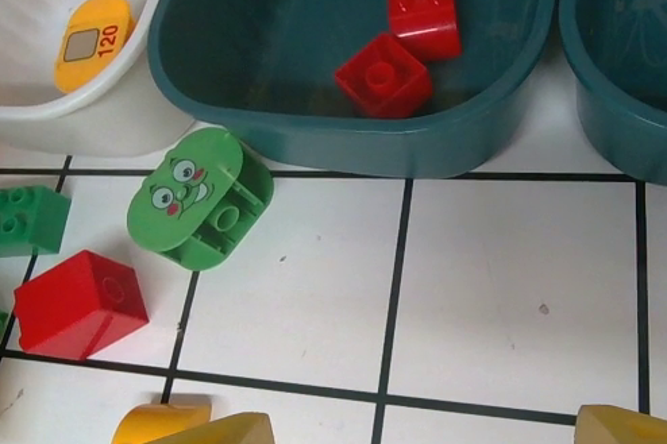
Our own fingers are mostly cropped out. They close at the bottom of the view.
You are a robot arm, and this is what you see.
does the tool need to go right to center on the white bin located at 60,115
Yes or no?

no

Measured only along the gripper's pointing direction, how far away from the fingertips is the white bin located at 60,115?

15.5 cm

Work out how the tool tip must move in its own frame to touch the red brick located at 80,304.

14.3 cm to the left, then 5.2 cm down, then 12.1 cm forward

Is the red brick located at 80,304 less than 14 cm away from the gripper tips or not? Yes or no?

no

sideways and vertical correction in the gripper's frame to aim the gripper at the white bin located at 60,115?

15.1 cm to the left, then 2.1 cm up

